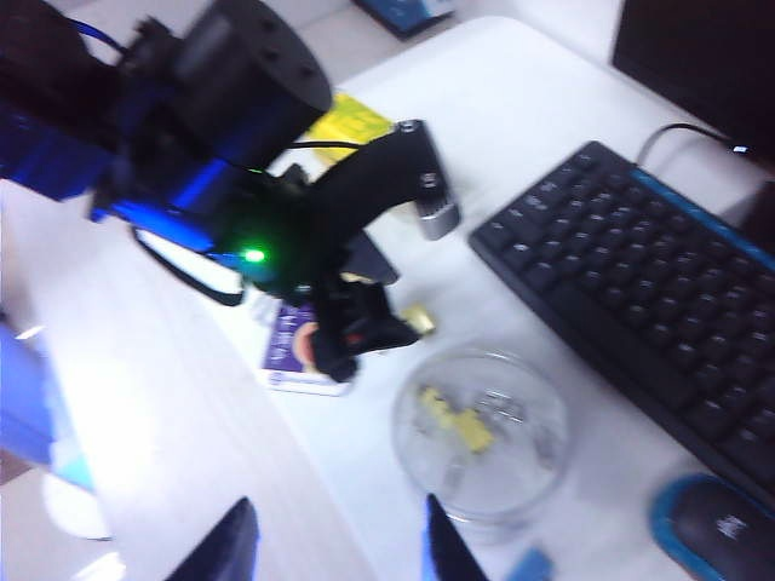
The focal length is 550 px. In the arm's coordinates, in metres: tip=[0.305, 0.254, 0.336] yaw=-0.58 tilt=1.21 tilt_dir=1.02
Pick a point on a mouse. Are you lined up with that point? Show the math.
Mouse: pixel (709, 525)
Where the gripper would land if lowered vertically: below the picture
Gap right in the picture ~ 0.155 m
Gap up in the picture ~ 0.052 m
Picture right, in the arm's axes = (cos(yaw), sin(yaw)) = (cos(-0.58), sin(-0.58)) = (0.836, -0.548)
Picture up, in the arm's axes = (-sin(yaw), cos(yaw)) = (0.548, 0.836)
Move = gap right * picture right + gap up * picture up = 0.155 * (0.836, -0.548) + 0.052 * (0.548, 0.836) = (0.158, -0.041) m
Target = tip + move = (0.305, 0.254) + (0.158, -0.041) = (0.463, 0.213) m
Length of the move = sqrt(0.158**2 + (-0.041)**2) = 0.163 m
Lined up (within 0.02 m)? 0.163 >= 0.02, so no
